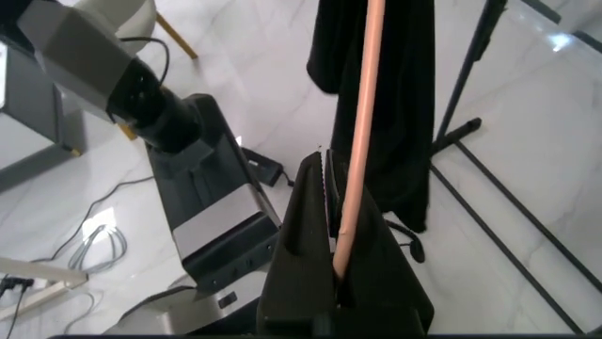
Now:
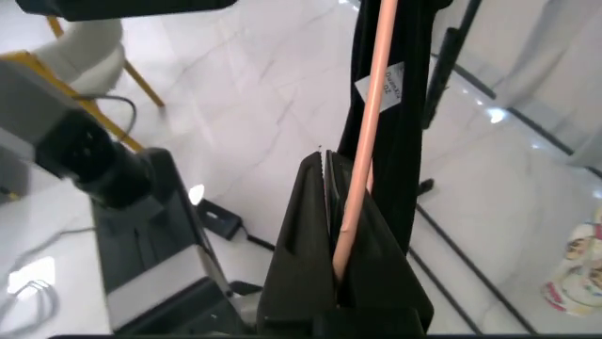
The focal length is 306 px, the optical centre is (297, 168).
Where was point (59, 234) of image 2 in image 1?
[118, 186]
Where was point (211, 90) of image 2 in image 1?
[242, 38]
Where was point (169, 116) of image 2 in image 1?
[203, 68]
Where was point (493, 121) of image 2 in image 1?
[555, 48]
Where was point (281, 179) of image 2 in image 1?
[319, 125]
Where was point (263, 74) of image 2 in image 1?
[295, 16]
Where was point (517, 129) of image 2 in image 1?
[584, 56]
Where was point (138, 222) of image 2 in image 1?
[192, 165]
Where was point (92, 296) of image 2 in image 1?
[155, 236]
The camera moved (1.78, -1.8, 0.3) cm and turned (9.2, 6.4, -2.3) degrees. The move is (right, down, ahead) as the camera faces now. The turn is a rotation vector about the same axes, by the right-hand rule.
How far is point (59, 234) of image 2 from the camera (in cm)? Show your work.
Same point in image 1: (118, 186)
Lens distortion: small
Corrected for the turn = (118, 186) rotated by (-9.2, -6.4, 2.3) degrees = (62, 231)
Disparity in x = 62 − 59 = 3 px, too small to triangulate
Depth by eye ≈ 120.3 cm
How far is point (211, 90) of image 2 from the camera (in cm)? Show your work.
Same point in image 1: (242, 38)
Lens distortion: small
Corrected for the turn = (242, 38) rotated by (-9.2, -6.4, 2.3) degrees = (214, 88)
Disparity in x = 214 − 211 = 3 px, too small to triangulate
Depth by eye ≈ 167.0 cm
